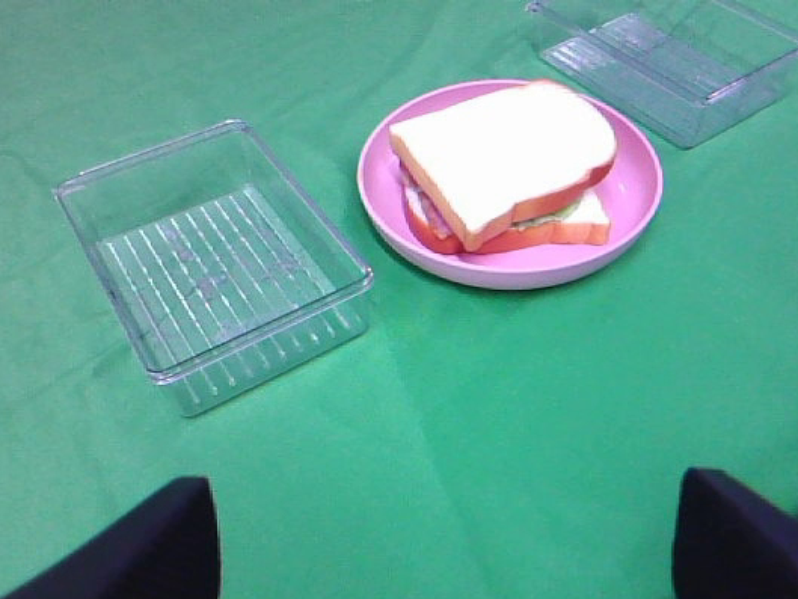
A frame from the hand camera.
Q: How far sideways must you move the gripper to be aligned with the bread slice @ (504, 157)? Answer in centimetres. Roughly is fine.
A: 5 centimetres right or so.
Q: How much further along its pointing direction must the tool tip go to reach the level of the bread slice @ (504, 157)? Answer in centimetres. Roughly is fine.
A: Estimated 40 centimetres.
